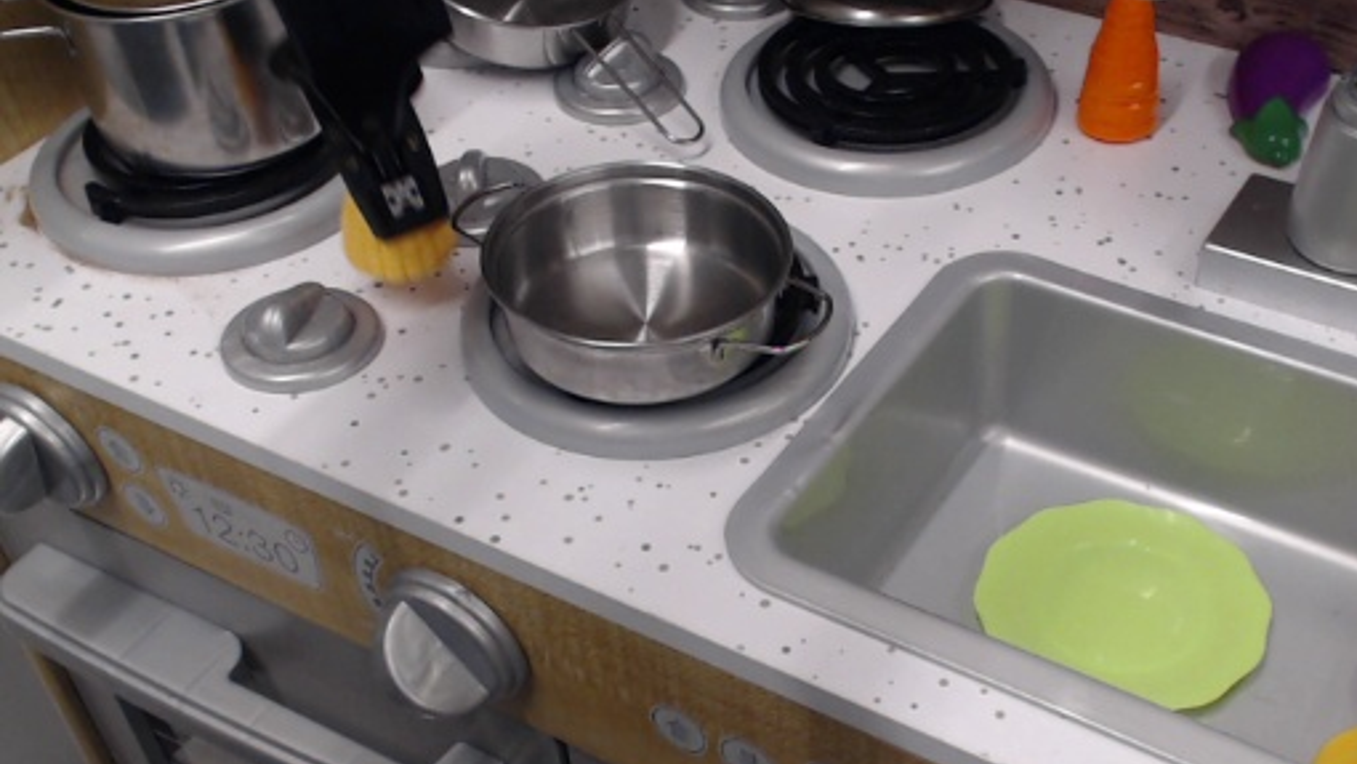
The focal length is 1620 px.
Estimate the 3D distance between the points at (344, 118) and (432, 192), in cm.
4.5
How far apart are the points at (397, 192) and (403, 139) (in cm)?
2.0
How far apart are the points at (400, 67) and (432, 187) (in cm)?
4.1
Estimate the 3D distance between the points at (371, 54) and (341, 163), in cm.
3.4
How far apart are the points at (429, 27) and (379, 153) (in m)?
0.046
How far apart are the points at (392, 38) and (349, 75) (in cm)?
1.7
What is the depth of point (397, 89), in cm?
48.6
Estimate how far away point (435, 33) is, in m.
0.497
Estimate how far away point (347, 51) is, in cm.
48.8
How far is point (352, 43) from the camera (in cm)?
48.7
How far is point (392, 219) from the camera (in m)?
0.531
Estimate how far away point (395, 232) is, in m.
0.535
